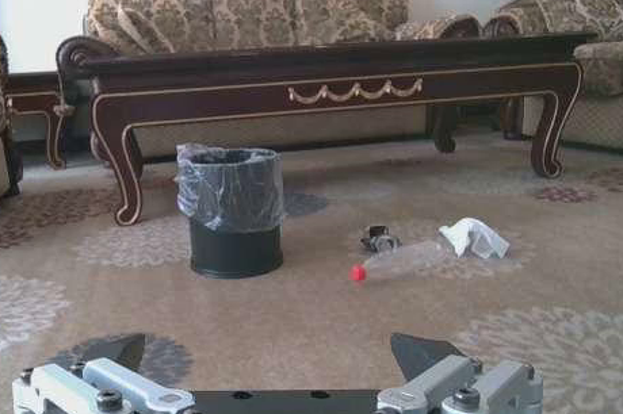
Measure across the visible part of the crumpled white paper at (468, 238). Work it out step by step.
True size ≈ 13.7 cm
Opposite edges: (443, 238), (503, 238)
Apparent size = 503 - 443 = 60 px
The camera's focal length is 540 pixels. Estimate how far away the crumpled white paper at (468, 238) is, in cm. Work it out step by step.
Distance from the camera = focal length · true size / apparent size = 540 · 13.7 / 60 = 123.3 cm
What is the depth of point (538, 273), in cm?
109.9
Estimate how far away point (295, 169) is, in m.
2.394
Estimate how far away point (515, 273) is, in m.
1.107
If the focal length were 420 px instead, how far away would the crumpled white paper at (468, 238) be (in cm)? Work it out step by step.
Distance from the camera = focal length · true size / apparent size = 420 · 13.7 / 60 = 95.9 cm
